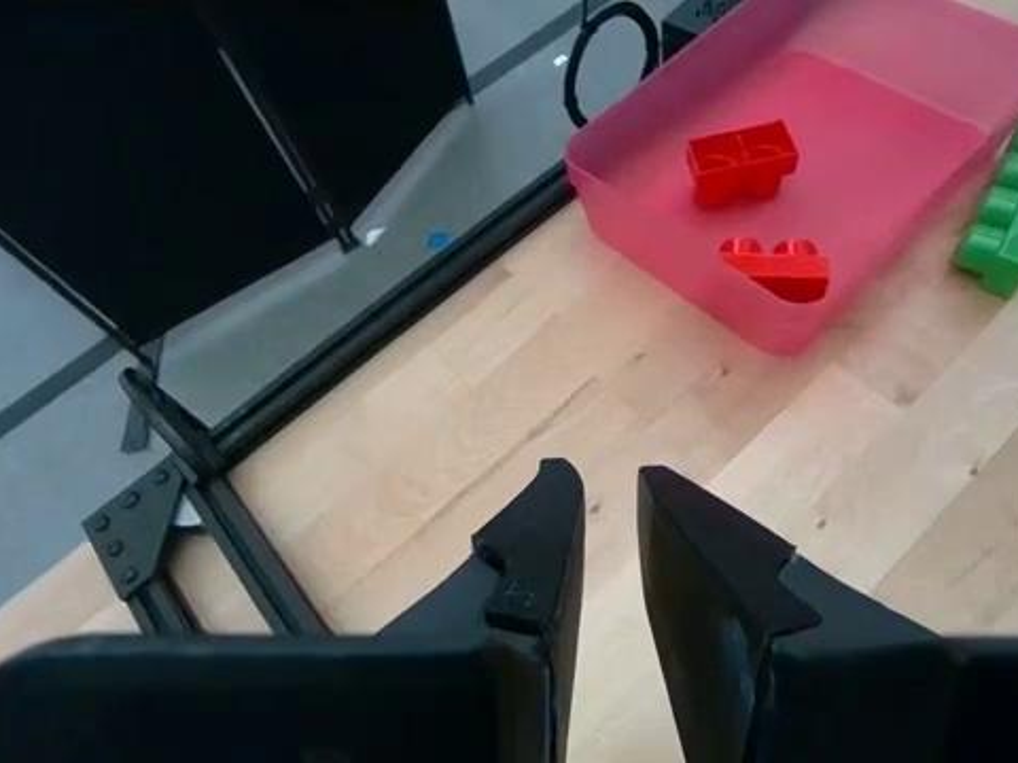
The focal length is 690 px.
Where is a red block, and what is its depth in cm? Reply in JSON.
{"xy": [741, 160], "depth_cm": 45.3}
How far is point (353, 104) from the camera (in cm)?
158.7
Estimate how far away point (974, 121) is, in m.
0.456
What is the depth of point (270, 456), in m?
0.423
